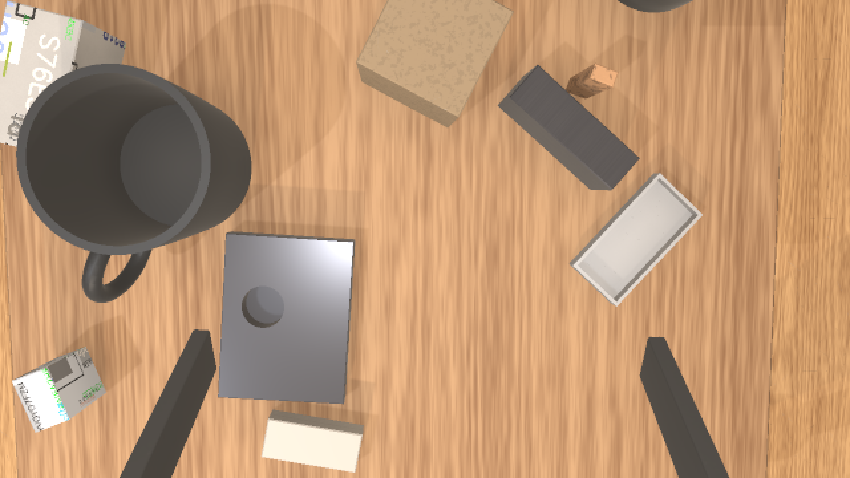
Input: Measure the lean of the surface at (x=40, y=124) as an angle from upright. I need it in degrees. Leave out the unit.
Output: 1
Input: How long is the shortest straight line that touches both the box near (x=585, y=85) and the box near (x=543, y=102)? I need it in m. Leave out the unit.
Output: 0.011
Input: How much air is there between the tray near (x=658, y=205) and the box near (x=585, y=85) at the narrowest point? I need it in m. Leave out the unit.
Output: 0.068
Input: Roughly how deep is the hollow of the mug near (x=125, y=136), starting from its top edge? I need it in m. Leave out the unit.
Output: 0.108
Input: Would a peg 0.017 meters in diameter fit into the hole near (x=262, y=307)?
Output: yes
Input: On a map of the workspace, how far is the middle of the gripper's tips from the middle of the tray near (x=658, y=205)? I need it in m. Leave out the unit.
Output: 0.155
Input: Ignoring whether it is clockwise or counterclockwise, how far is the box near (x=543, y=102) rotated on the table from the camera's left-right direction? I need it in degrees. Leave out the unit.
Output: 41
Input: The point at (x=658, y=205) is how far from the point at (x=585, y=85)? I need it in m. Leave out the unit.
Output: 0.101
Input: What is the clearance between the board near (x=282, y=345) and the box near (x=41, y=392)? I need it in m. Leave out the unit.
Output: 0.076
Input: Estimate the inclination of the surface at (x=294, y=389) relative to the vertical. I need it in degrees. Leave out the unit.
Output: 90
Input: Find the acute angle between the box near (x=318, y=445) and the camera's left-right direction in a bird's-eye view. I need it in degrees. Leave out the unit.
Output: 11
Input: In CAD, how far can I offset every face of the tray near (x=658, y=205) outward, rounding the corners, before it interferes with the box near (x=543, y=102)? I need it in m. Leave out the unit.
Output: 0.024
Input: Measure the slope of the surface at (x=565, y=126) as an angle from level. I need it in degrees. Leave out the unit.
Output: 0
